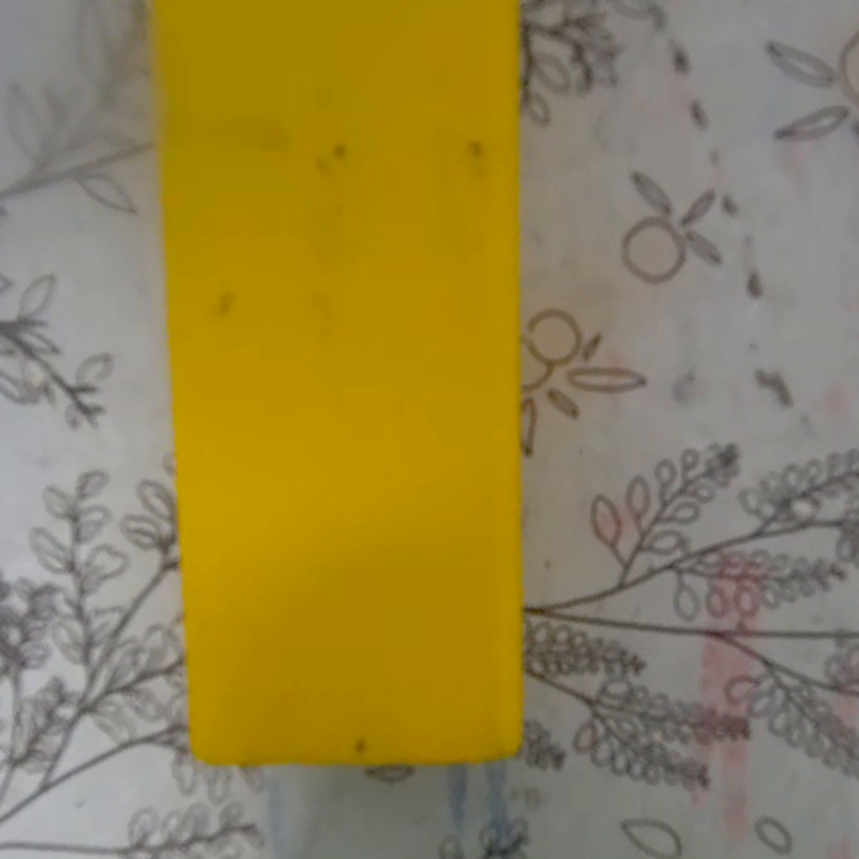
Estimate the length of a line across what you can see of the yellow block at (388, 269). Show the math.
True size ≈ 2.9 cm
Edge pixels: (168, 273), (517, 268)
Apparent size = √((517 - 168)² + (273 - 268)²) = 349 px
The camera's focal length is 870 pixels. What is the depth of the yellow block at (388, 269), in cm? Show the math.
Depth = focal length · true size / apparent size = 870 · 2.9 / 349 = 7.2 cm
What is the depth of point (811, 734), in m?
0.093
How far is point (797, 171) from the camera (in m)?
0.086
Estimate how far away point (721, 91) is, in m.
0.085
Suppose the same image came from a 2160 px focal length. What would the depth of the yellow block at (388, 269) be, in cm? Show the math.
Depth = focal length · true size / apparent size = 2160 · 2.9 / 349 = 17.9 cm
